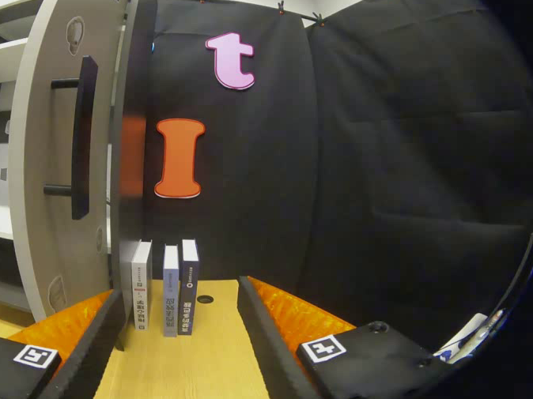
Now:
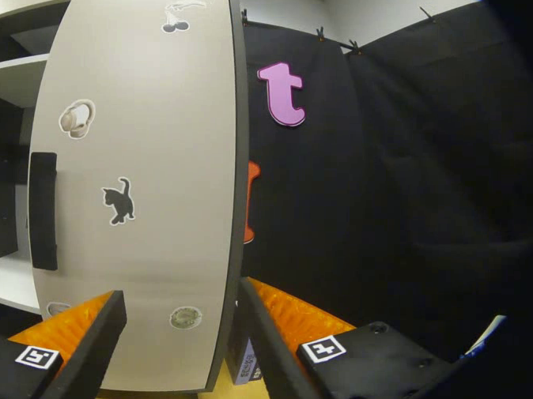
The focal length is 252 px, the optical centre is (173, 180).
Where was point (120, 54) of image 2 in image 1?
hidden
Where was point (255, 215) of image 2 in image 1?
[200, 170]
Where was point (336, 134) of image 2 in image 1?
[289, 98]
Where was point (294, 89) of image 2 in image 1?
[244, 56]
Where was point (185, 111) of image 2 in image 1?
hidden
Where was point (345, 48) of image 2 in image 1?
[307, 20]
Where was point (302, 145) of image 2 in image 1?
[250, 107]
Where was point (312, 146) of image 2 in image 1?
[261, 108]
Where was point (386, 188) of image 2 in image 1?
[342, 152]
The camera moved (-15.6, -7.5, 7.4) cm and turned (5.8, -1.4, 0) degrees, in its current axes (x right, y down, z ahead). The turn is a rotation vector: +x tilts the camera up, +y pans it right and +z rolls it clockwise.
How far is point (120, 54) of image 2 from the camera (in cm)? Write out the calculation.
Same point in image 1: hidden, so can't triangulate
Depth by eye ~ 29.5 cm
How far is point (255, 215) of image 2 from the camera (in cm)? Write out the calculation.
Same point in image 1: (200, 170)
Lens distortion: too large to triangulate
Depth by eye ~ 82.3 cm
